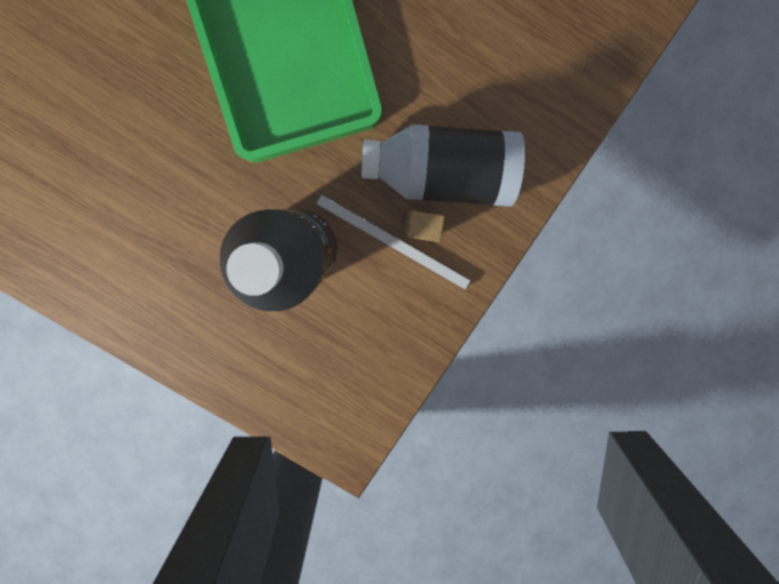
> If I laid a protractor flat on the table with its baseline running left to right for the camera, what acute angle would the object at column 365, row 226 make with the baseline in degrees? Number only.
30
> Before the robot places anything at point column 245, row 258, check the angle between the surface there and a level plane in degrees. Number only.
0
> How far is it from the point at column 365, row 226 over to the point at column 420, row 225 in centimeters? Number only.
6.6
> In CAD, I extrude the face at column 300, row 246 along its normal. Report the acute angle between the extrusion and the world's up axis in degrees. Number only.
56
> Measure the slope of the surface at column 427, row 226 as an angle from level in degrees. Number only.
0
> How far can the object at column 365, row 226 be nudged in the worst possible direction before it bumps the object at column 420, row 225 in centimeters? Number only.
0.7
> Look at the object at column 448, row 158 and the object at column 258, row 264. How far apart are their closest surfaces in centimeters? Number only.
4.9
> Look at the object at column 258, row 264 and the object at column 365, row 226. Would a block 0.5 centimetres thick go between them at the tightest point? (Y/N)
Y.
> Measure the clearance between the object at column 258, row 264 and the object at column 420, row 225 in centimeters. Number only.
6.0
